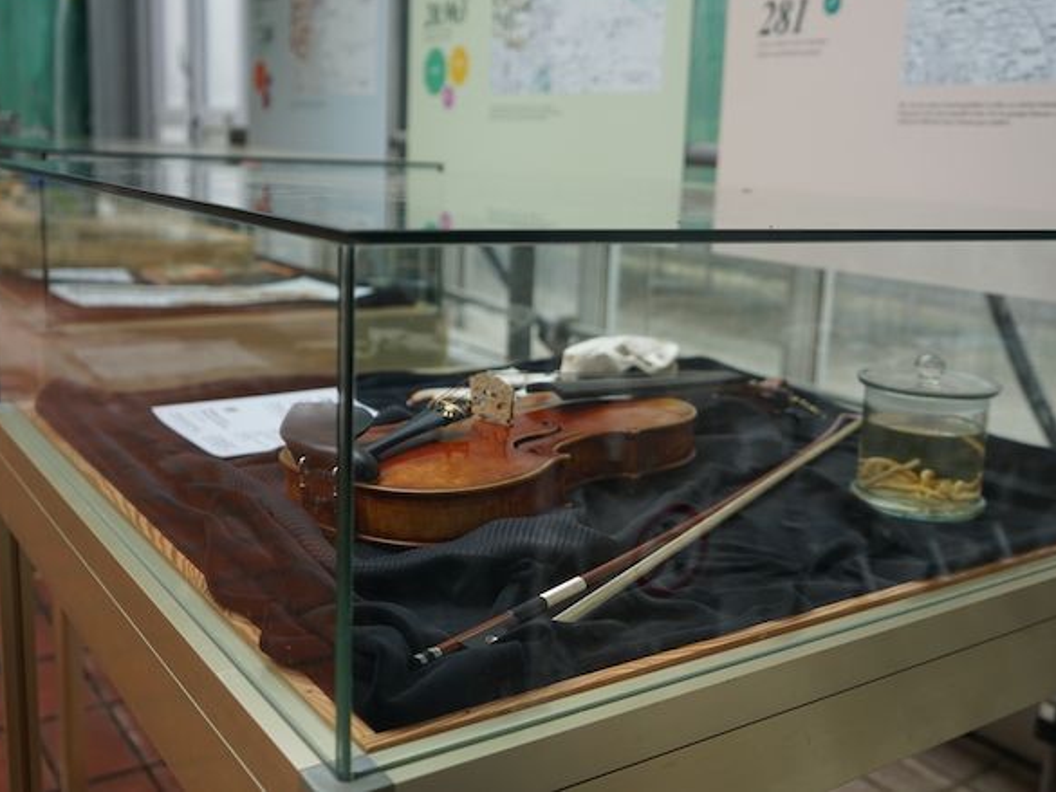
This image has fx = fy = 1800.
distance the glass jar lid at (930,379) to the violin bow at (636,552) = 0.57 meters
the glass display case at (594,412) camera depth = 1.83 meters
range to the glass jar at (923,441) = 1.98 meters
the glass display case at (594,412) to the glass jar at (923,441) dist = 0.39 meters
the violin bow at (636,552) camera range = 1.62 meters
